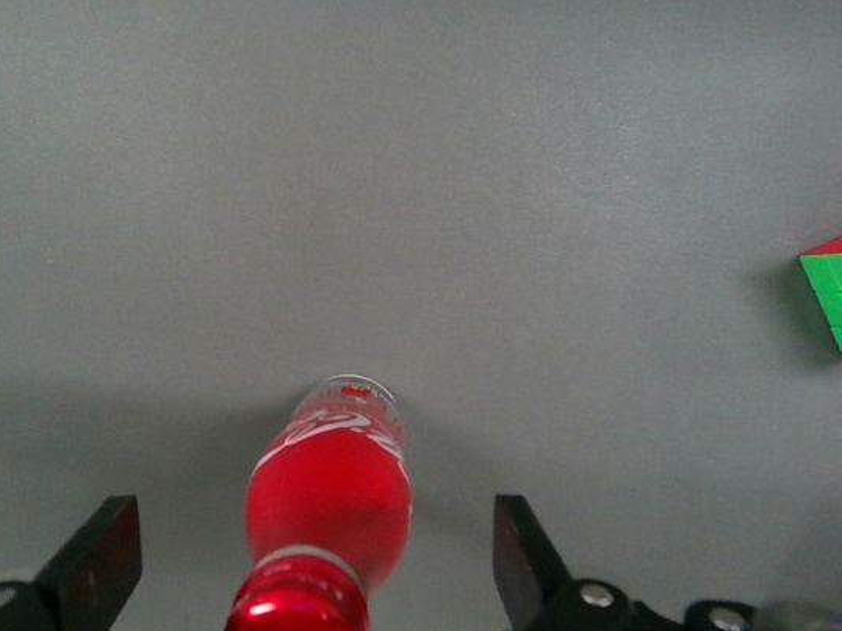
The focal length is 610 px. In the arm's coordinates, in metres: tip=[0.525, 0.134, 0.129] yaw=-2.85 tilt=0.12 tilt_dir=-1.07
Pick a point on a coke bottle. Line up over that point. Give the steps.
Coke bottle: at (329, 490)
Spot straight below the gripper: (310, 506)
Gap right in the picture: about 0.004 m
Gap up in the picture: about 0.000 m
Picture right, in the arm's axes = (cos(yaw), sin(yaw)) = (cos(-2.85), sin(-2.85)) = (-0.958, -0.287)
Picture up, in the arm's axes = (-sin(yaw), cos(yaw)) = (0.287, -0.958)
Move = gap right * picture right + gap up * picture up = 0.004 * (-0.958, -0.287) + 0.000 * (0.287, -0.958) = (-0.004, -0.001) m
New position = tip + move = (0.525, 0.134) + (-0.004, -0.001) = (0.521, 0.133) m
Length of the move = sqrt((-0.004)^2 + (-0.001)^2) = 0.004 m
Lined up already (within 0.02 m)? 0.004 < 0.02, so yes
